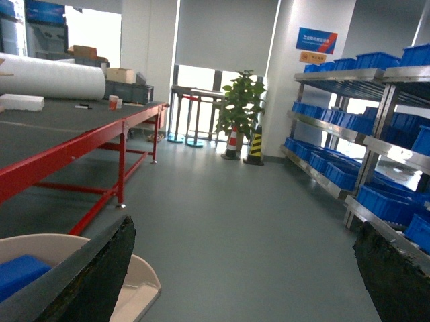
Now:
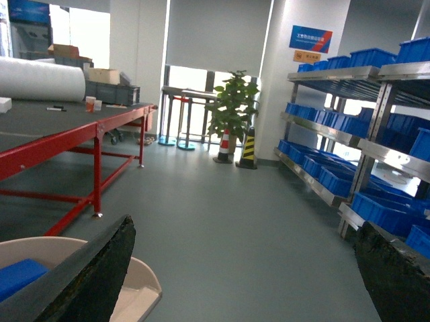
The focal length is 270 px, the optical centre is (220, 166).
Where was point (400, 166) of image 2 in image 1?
[403, 160]
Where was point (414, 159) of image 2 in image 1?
[416, 154]
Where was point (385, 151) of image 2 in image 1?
[388, 147]
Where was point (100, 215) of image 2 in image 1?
[123, 205]
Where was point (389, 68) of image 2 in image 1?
[393, 70]
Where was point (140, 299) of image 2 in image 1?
moved
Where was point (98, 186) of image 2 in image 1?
[122, 178]
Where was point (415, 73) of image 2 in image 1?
[417, 76]
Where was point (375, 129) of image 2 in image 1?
[379, 127]
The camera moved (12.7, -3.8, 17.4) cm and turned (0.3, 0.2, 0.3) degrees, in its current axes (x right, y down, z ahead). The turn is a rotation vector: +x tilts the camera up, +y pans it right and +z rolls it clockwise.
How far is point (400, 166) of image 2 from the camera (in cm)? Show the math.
Same point in image 1: (403, 160)
Lens distortion: small
With the camera's turn undone = (403, 160) rotated by (-0.3, -0.2, -0.3) degrees = (402, 160)
Parallax in y = 160 - 166 = -6 px, too small to triangulate
Depth ~ 170.3 cm
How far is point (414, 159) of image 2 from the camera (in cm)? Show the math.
Same point in image 1: (416, 154)
Lens distortion: small
With the camera's turn undone = (416, 154) rotated by (-0.3, -0.2, -0.3) degrees = (414, 154)
Parallax in y = 154 - 159 = -5 px, too small to triangulate
Depth ~ 162.6 cm
